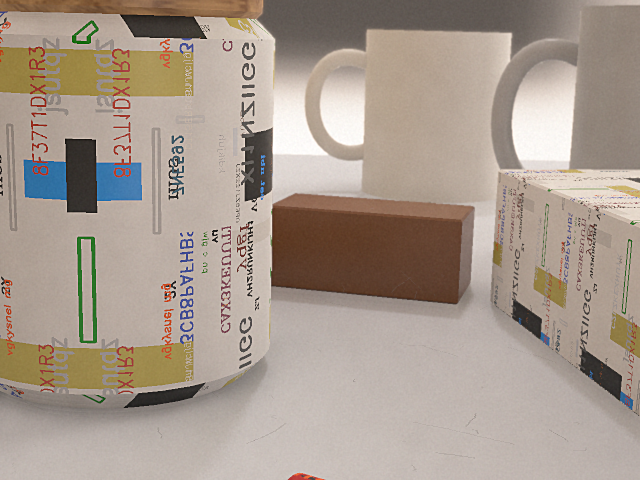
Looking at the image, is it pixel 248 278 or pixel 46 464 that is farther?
pixel 248 278

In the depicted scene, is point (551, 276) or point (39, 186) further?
point (551, 276)

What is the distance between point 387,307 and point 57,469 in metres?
0.16

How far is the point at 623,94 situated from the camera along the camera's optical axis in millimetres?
412

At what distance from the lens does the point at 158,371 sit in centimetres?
25.4

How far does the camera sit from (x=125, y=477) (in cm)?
22.0

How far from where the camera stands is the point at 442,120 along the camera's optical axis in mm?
575

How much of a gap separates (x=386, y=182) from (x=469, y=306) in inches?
9.35

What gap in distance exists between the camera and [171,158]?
0.24 m

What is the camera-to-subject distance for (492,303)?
1.213 feet

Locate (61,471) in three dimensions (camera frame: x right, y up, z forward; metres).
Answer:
(-0.057, -0.051, 0.222)

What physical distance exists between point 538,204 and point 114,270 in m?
0.14

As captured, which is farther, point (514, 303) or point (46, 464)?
point (514, 303)

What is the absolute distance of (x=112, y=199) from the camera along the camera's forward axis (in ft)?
0.79

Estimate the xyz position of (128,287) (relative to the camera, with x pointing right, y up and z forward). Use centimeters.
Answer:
(-4.7, -1.2, 24.7)

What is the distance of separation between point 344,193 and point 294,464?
0.39 m

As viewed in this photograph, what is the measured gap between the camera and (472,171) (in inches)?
23.06

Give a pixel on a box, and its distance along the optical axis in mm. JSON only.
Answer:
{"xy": [372, 247], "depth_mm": 371}
